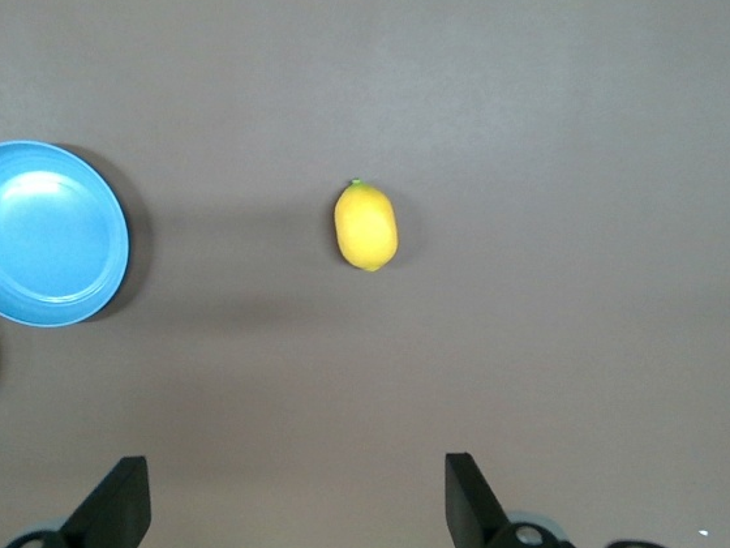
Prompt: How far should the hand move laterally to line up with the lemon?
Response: right: 45 mm

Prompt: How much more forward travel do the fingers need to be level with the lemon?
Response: 323 mm

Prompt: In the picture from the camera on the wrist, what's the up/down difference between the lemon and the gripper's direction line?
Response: up: 81 mm

